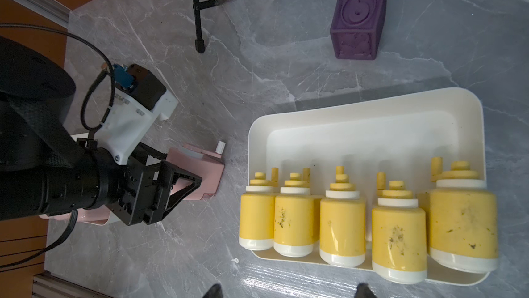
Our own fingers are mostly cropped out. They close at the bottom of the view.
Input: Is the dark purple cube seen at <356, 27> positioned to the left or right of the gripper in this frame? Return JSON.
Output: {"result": "right"}
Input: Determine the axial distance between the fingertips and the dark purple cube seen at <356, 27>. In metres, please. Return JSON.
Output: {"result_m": 0.230}
